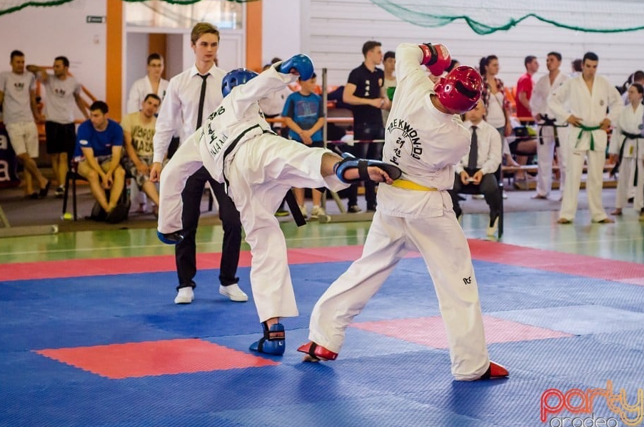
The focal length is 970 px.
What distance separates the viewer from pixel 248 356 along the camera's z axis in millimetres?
5139

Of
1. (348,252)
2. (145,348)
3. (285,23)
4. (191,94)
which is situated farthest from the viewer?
(285,23)

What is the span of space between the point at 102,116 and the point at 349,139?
126 inches

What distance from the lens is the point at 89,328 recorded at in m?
5.79

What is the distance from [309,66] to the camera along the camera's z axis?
198 inches

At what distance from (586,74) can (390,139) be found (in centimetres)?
696

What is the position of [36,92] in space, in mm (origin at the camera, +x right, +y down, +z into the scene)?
(-4514, -1910, 15389)

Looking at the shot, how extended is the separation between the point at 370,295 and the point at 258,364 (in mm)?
675

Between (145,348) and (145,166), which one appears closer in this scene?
(145,348)

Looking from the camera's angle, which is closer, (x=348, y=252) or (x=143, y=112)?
(x=348, y=252)

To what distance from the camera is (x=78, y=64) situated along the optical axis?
16.1 m

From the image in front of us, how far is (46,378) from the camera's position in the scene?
4.67 metres

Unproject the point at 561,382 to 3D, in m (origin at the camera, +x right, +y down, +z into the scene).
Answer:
(1.14, 0.80, 4.64)

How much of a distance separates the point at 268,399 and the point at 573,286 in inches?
146

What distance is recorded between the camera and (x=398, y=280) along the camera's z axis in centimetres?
762

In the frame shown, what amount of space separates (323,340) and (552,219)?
7.53 meters

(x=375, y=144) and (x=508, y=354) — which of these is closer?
(x=508, y=354)

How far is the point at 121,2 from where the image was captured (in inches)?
638

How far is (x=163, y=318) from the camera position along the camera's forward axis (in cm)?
612

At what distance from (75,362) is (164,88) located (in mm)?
7525

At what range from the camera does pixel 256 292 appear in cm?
525

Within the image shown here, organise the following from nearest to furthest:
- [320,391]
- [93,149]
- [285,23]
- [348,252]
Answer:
[320,391] < [348,252] < [93,149] < [285,23]

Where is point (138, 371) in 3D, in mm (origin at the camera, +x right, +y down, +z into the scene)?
(-908, 783, 4819)
